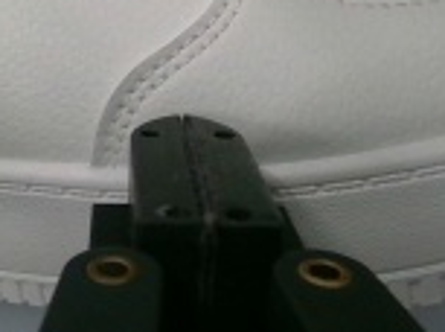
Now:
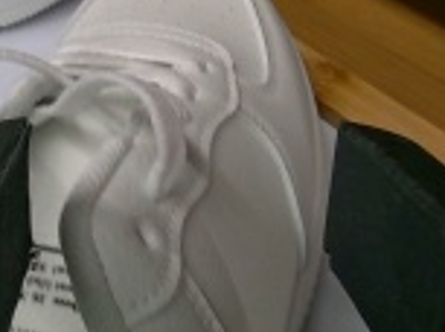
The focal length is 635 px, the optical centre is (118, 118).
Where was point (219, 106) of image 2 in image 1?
out of view
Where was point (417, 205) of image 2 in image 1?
on the gripper
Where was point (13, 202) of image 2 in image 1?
on the gripper
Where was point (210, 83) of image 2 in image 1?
out of view
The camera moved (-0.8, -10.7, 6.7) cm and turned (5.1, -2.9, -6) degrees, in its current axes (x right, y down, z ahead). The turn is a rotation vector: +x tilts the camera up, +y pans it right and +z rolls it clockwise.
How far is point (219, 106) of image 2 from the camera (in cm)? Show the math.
Same point in image 1: out of view, so can't triangulate
Depth ≈ 16.6 cm
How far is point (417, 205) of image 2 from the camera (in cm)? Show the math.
Same point in image 1: it moves with the camera, so can't triangulate
Depth ≈ 7.7 cm
